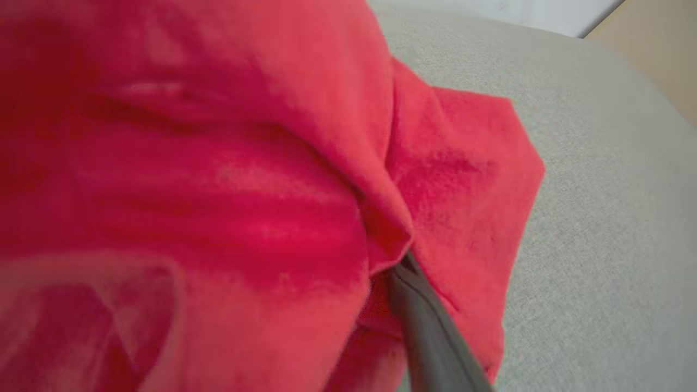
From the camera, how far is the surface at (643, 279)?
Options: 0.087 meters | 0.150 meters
0.150 meters

